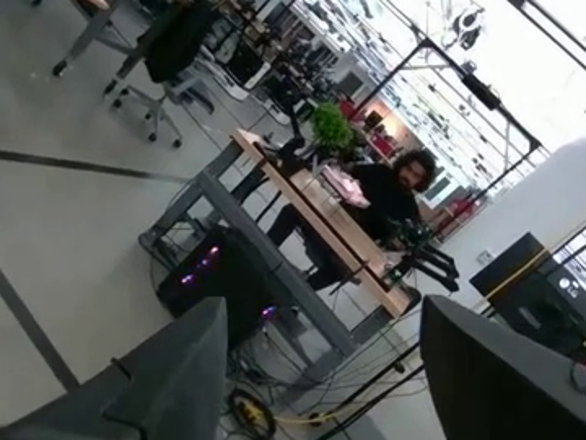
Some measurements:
point [49, 219] depth (from camera) (cm)	238
point [450, 380] depth (from camera) (cm)	9
point [161, 263] depth (from camera) (cm)	284
